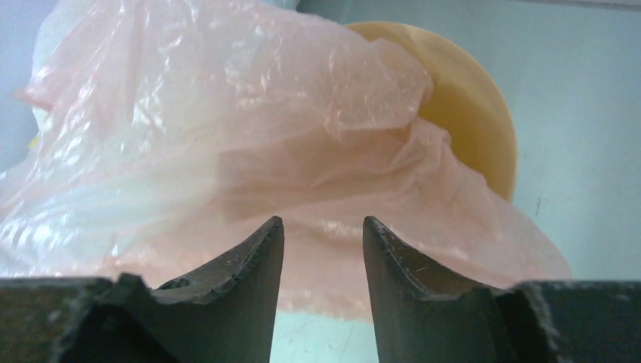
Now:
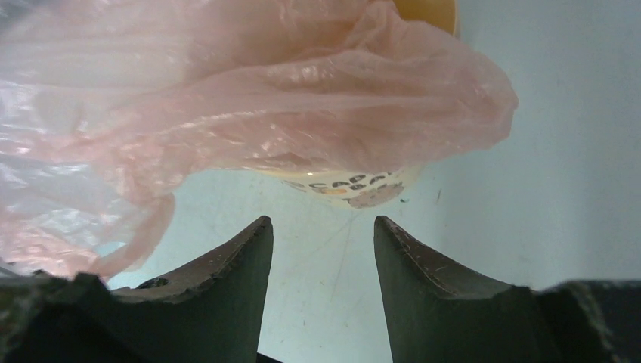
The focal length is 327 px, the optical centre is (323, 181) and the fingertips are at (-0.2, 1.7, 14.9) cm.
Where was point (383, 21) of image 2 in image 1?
[436, 156]
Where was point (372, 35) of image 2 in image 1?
[423, 171]
